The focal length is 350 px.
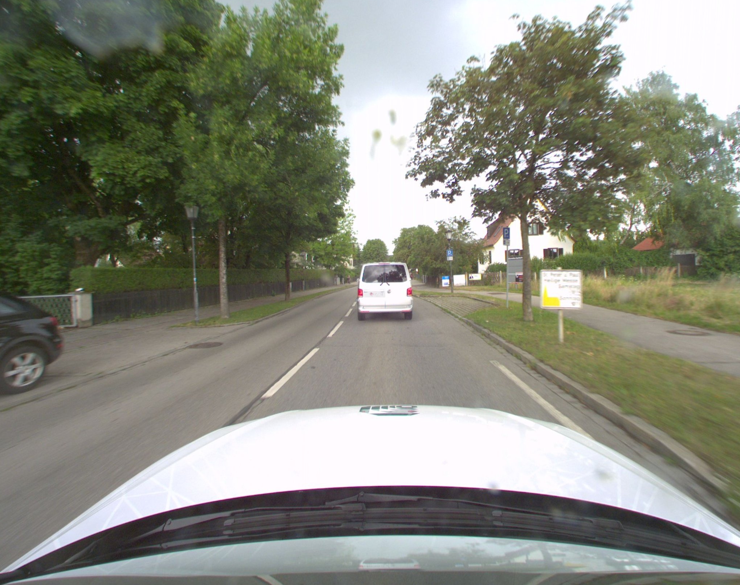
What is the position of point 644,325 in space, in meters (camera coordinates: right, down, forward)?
(7.08, 0.83, 8.85)

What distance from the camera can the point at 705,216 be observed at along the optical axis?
23953 millimetres

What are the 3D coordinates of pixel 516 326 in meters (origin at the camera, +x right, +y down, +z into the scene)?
(3.65, 0.84, 8.67)

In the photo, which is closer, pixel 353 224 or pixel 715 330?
pixel 715 330

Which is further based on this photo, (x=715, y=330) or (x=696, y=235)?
(x=696, y=235)

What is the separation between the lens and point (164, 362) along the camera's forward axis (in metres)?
7.14

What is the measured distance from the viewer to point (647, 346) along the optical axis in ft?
21.2

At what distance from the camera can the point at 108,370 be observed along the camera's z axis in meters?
6.78

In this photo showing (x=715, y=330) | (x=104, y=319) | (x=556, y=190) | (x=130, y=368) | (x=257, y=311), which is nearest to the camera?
(x=130, y=368)

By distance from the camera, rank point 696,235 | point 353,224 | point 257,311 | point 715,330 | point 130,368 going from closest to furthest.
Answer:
1. point 130,368
2. point 715,330
3. point 257,311
4. point 696,235
5. point 353,224

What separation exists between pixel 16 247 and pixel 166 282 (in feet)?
15.9

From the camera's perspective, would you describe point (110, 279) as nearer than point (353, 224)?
Yes

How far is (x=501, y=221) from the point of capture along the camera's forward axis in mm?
11076

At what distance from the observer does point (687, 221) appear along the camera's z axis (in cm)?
2763

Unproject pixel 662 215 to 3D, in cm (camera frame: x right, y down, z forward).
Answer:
(2357, -610, 2717)

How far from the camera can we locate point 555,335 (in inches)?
289

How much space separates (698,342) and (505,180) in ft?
16.1

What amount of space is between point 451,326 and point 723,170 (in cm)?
3060

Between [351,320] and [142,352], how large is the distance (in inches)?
236

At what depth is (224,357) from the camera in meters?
7.21

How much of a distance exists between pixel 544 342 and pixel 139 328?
1240 cm

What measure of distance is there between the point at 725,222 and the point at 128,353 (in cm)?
3462

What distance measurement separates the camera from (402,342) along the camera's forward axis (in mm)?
7889
